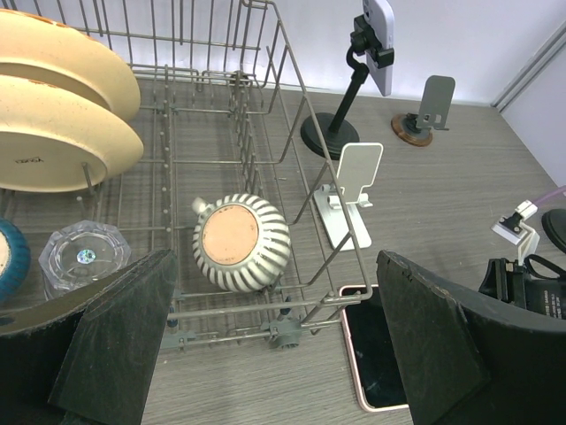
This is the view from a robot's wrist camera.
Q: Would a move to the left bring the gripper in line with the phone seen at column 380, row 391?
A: no
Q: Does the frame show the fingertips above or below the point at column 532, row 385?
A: above
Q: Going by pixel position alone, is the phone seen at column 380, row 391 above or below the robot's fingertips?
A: below
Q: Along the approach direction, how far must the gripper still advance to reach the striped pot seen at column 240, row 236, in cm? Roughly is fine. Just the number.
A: 11
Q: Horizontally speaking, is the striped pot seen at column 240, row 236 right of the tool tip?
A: no
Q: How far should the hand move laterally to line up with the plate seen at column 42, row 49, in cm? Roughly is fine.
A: left 21
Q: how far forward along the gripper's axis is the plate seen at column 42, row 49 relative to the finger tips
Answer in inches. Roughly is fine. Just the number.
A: 9
